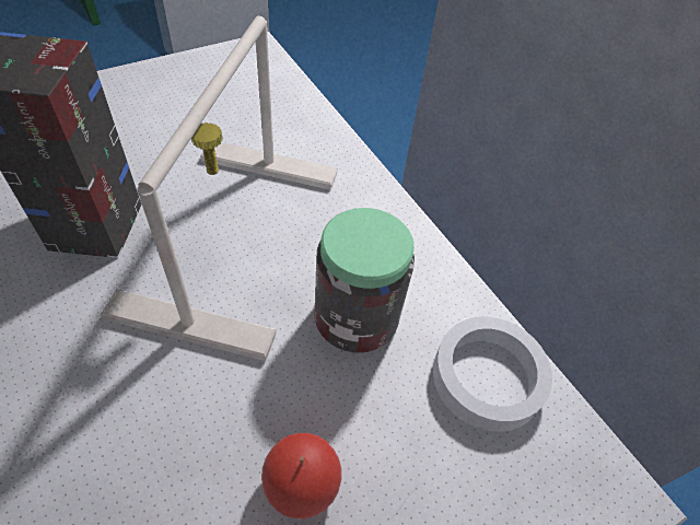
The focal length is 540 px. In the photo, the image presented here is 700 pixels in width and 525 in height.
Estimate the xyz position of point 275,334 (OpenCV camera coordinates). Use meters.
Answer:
(-0.070, 0.067, 0.507)

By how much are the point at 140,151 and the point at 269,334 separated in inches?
12.11

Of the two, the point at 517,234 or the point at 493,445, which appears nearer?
the point at 493,445

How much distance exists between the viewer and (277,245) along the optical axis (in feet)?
1.902

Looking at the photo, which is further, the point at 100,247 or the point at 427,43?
the point at 427,43

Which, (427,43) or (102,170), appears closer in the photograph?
(102,170)

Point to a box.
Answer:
(63, 147)

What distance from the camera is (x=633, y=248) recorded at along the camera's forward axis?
80.2 centimetres

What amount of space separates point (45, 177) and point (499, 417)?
437mm

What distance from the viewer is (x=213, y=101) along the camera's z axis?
430 mm

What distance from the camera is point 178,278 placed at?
17.48 inches

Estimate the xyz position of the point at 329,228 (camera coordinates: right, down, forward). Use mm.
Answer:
(-16, -28, 443)

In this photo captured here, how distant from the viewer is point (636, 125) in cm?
72.6

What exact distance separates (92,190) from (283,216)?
0.198 metres

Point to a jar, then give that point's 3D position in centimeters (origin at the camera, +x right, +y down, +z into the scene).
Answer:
[362,278], at (1.0, 1.2, 41.6)

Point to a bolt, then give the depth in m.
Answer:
(208, 142), 0.418 m

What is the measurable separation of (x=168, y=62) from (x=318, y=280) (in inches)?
19.18

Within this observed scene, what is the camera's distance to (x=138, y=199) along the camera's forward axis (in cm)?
58.9

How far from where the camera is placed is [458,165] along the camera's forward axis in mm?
1104

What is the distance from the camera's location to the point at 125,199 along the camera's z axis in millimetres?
555
